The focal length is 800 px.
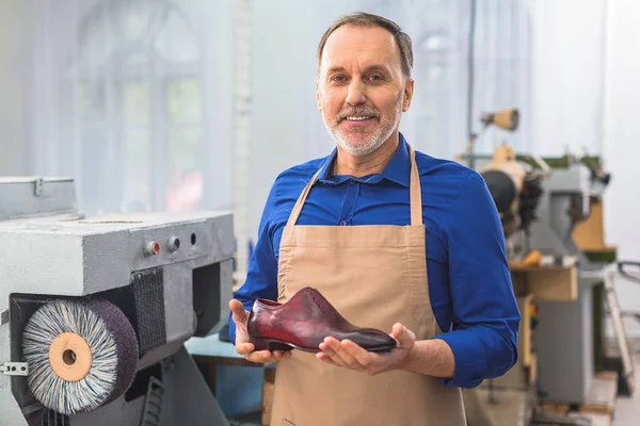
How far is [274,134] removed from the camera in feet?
16.2

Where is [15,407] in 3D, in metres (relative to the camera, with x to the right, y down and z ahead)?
(-0.50, 0.32, 1.31)

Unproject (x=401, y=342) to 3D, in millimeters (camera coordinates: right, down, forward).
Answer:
(103, 164, 1018)

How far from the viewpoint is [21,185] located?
161 centimetres

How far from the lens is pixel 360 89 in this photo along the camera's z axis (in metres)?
1.17

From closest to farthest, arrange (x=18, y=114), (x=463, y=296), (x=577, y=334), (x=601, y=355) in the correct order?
1. (x=463, y=296)
2. (x=577, y=334)
3. (x=601, y=355)
4. (x=18, y=114)

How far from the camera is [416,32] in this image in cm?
479

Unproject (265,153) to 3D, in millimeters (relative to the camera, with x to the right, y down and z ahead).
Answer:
(-339, -365, 4953)

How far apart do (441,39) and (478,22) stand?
0.24 metres

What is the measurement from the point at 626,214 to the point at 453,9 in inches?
76.8

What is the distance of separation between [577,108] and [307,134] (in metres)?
1.86

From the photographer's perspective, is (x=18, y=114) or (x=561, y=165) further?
(x=18, y=114)

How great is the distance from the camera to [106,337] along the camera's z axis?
129cm

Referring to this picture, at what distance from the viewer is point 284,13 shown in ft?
16.3

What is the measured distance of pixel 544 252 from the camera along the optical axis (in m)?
3.89

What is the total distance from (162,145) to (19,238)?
391 cm

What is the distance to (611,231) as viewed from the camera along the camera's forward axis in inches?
218

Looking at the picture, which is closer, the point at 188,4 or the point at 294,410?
the point at 294,410

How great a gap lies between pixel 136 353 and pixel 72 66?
438 cm

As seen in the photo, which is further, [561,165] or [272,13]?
[272,13]

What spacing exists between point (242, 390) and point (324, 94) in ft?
4.06

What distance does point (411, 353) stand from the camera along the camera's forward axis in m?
1.06

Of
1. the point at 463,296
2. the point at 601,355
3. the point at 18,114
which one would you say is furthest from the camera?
the point at 18,114
